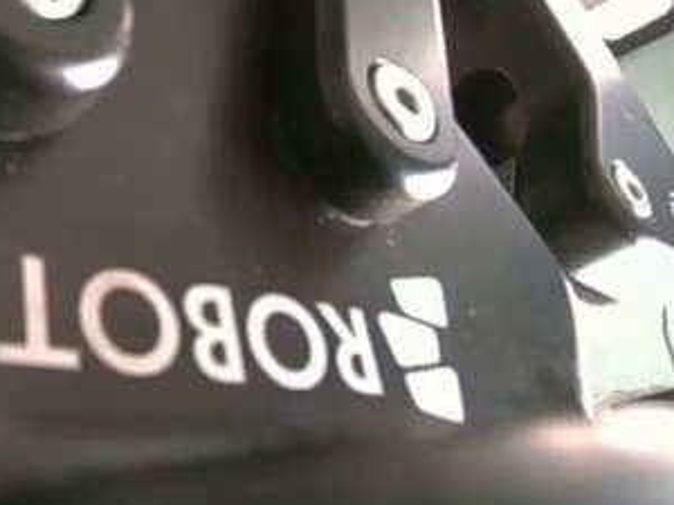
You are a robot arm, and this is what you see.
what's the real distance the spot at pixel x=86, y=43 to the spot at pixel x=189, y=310 23 mm.
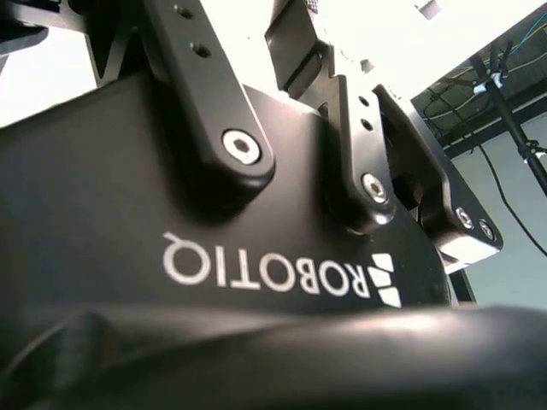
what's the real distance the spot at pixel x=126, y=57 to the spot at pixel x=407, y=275 94 mm.
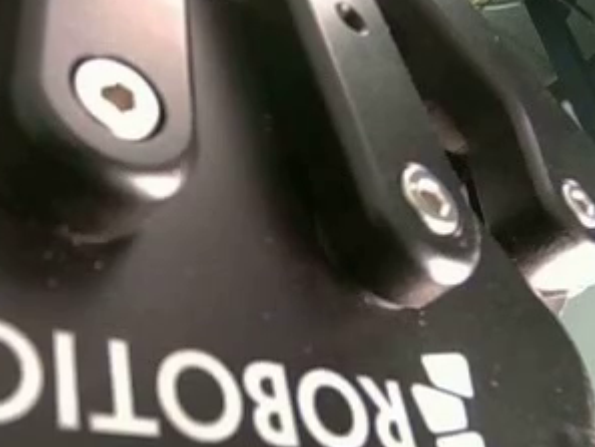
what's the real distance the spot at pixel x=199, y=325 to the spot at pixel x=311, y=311 14 mm.
